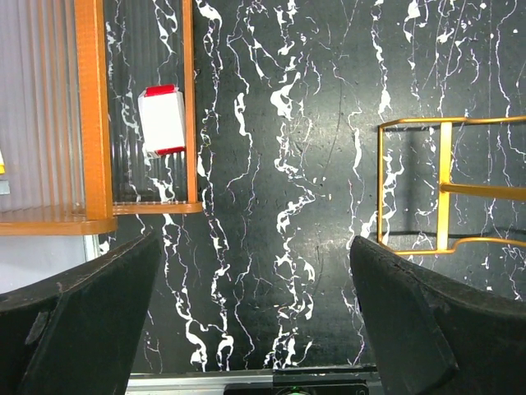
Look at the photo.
Is the red-and-white block on the left or right of the gripper as seen in the photo?
Answer: left
How far does the TCP still need to travel forward to reach the level of the red-and-white block? A rough figure will do.
Answer: about 25 cm
